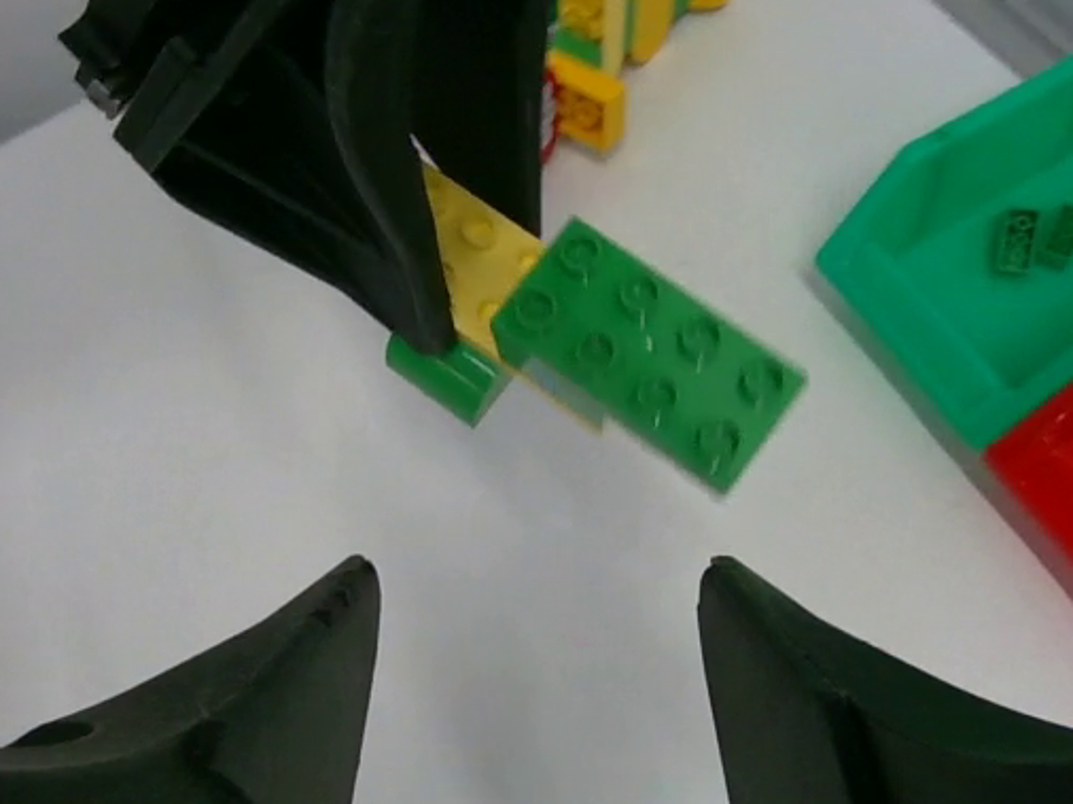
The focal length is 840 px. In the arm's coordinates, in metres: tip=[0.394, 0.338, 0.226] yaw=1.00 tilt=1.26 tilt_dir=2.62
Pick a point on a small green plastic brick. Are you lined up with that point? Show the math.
Small green plastic brick: pixel (592, 315)
Where the gripper would land if lowered straight down: (625, 720)
Error right in the image ≈ 0.010 m (measured in the arm's xy plane; from this camera angle, the point appears left of the landing spot)
Error up in the image ≈ 0.061 m
Image right, in the arm's axes = (cos(yaw), sin(yaw)) = (cos(1.00), sin(1.00)) = (0.540, 0.841)
Image up, in the arm's axes = (-sin(yaw), cos(yaw)) = (-0.841, 0.540)
Move = error right × image right + error up × image up = 0.010 × (0.540, 0.841) + 0.061 × (-0.841, 0.540) = (-0.046, 0.041) m
Target = tip + move = (0.394, 0.338) + (-0.046, 0.041) = (0.348, 0.379) m
Distance to move = √((-0.046)² + 0.041²) = 0.062 m
Lined up (within 0.02 m)? 0.062 ≥ 0.02, so no
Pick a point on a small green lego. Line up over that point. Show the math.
Small green lego: pixel (1063, 236)
Where the gripper would land if lowered straight down: (625, 720)
Error right in the image ≈ 0.225 m
Error up in the image ≈ 0.216 m
Image right, in the arm's axes = (cos(yaw), sin(yaw)) = (cos(1.00), sin(1.00)) = (0.540, 0.841)
Image up, in the arm's axes = (-sin(yaw), cos(yaw)) = (-0.841, 0.540)
Move = error right × image right + error up × image up = 0.225 × (0.540, 0.841) + 0.216 × (-0.841, 0.540) = (-0.060, 0.306) m
Target = tip + move = (0.394, 0.338) + (-0.060, 0.306) = (0.334, 0.644) m
Distance to move = √((-0.060)² + 0.306²) = 0.312 m
Lined up already (within 0.02 m)? 0.312 ≥ 0.02, so no
